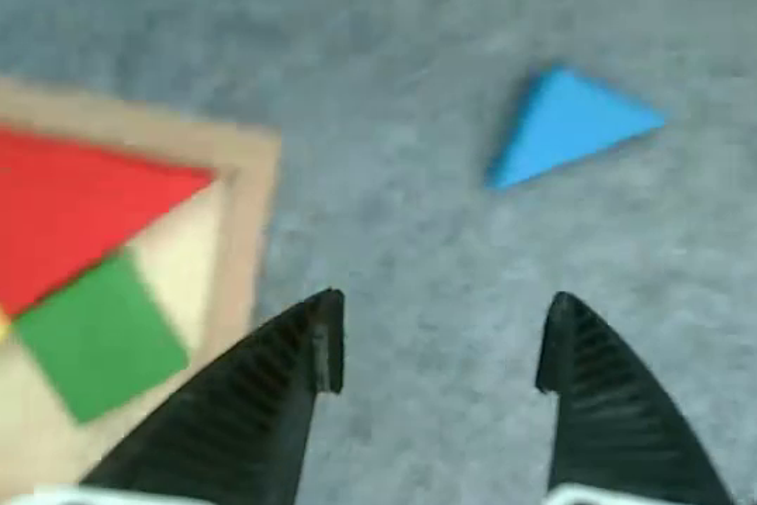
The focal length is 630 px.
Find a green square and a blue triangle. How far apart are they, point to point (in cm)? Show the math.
Green square: at (97, 336), depth ~ 17.2 cm
Blue triangle: at (573, 118), depth ~ 16.2 cm
Gap across the image ~ 13.8 cm
Depth gap = 17.2 - 16.2 = 1.0 cm
Distance = sqrt(gap across the image**2 + depth gap**2) = sqrt(13.8**2 + 1.0**2) = 13.8 cm
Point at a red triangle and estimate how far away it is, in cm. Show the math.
Position in the image: (31, 207)
Edge pixels: (36, 301), (67, 142)
Span in the image = sqrt((67 - 36)**2 + (301 - 142)**2) = 162 px
Real span ~ 4.4 cm
Depth = focal length * real span / span in the image = 630 * 4.4 / 162 = 17.1 cm
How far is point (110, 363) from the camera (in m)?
0.174
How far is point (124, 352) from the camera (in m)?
0.173
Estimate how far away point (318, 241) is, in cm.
17.6
